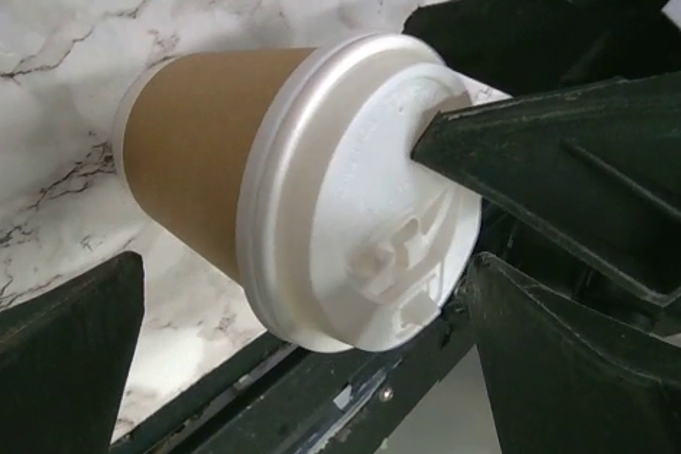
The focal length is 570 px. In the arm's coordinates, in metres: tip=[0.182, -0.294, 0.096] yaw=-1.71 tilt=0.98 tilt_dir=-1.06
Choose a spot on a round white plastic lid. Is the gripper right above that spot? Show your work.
Round white plastic lid: pixel (356, 237)
Spot straight below the gripper: (305, 266)
Error right in the picture ≈ 0.005 m
Error up in the picture ≈ 0.011 m
Picture right, in the arm's axes = (cos(yaw), sin(yaw)) = (cos(-1.71), sin(-1.71)) = (-0.139, -0.990)
Picture up, in the arm's axes = (-sin(yaw), cos(yaw)) = (0.990, -0.139)
Move = error right * picture right + error up * picture up = 0.005 * (-0.139, -0.990) + 0.011 * (0.990, -0.139) = (0.010, -0.006) m
Goal = tip + move = (0.182, -0.294) + (0.010, -0.006) = (0.192, -0.300) m
Length of the move = sqrt(0.010^2 + (-0.006)^2) = 0.012 m
Lined up (within 0.02 m)? 0.012 < 0.02, so yes
